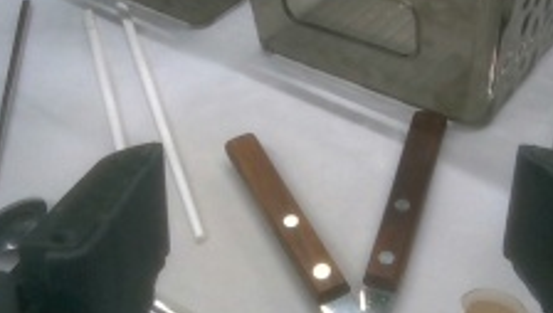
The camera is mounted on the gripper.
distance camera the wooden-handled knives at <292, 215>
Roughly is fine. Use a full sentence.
The wooden-handled knives at <292, 215> has a depth from the camera of 22 centimeters.
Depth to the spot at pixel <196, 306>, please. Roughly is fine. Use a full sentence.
Seen from the camera, the spot at pixel <196, 306> lies at a depth of 21 centimeters.
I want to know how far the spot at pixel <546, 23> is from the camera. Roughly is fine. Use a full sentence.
Seen from the camera, the spot at pixel <546, 23> lies at a depth of 26 centimeters.
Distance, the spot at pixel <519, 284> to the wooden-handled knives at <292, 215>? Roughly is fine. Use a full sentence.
The real-world distance between the spot at pixel <519, 284> and the wooden-handled knives at <292, 215> is approximately 9 centimeters.
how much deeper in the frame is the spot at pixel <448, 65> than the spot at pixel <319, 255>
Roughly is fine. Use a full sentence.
How much farther the spot at pixel <448, 65> is than the spot at pixel <319, 255> from the camera: 3 centimeters.
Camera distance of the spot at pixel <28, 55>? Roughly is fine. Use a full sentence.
The camera is separated from the spot at pixel <28, 55> by 38 centimeters.
